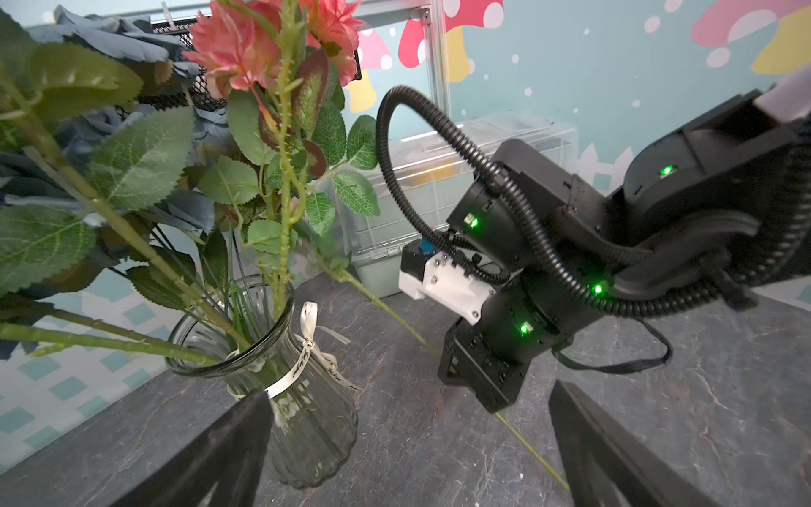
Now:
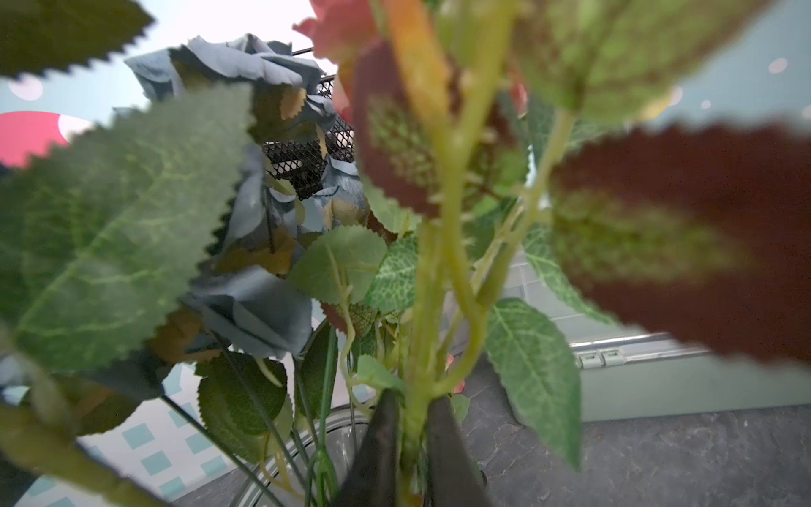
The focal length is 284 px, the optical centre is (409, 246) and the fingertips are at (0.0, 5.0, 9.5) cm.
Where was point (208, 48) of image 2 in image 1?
[94, 35]
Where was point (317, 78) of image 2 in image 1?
[177, 50]
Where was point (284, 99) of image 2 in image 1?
[157, 69]
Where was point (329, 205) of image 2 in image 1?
[201, 146]
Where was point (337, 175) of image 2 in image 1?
[204, 123]
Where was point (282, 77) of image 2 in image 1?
[157, 57]
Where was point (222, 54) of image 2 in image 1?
[107, 40]
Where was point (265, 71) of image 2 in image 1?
[145, 54]
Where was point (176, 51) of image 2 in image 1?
[69, 37]
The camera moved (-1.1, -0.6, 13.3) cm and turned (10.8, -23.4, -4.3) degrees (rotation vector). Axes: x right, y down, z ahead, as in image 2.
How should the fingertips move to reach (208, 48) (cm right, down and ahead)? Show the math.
Same point in image 1: (94, 35)
Lens distortion: small
With the camera's turn undone = (94, 35) rotated by (-10.8, 23.4, 4.3) degrees = (304, 136)
Disparity in x = 304 - 208 = 96 px
Pixels from centre = 304 - 409 = -105 px
Depth = (focal length × move right - pixels from centre × move ahead) / disparity = (284 × (-1.1) - (-105) × 13.3) / 96 = (-312.4 - (-1396.5)) / 96 = 1084.1 / 96 = 11.3 cm
Right of the camera ≈ -8.0 cm
Down from the camera ≈ -7.3 cm
Offset = (right, down, depth) - fingertips = (-8.0, -7.3, 11.3) - (0.0, 5.0, 9.5) = (-8.0, -12.3, 1.8) cm
Between the fingers? no
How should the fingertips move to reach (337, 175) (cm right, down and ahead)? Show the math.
Same point in image 1: (204, 123)
Lens distortion: small, but non-square pixels can throw off triangulation
Estimated depth ≈ 22.0 cm
Right of the camera ≈ -5.6 cm
Down from the camera ≈ -5.1 cm
Offset = (right, down, depth) - fingertips = (-5.6, -5.1, 22.0) - (0.0, 5.0, 9.5) = (-5.6, -10.1, 12.5) cm
Between the fingers? no
